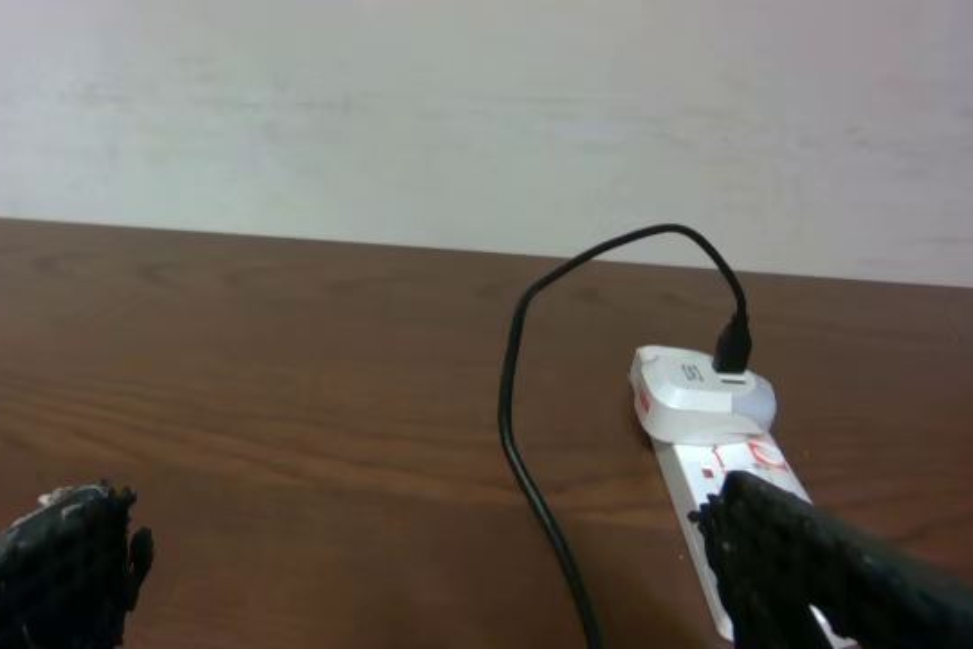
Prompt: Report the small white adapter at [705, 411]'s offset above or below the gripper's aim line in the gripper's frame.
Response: For the arm to point straight at the small white adapter at [705, 411], its up/down shift in the gripper frame is 10.9 cm down.

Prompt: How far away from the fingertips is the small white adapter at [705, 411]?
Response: Distance from the claw tips to the small white adapter at [705, 411] is estimated at 28.5 cm.

